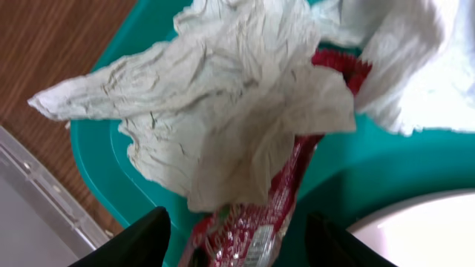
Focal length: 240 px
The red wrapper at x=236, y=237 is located 0.7 cm from the end effector's fingertips.
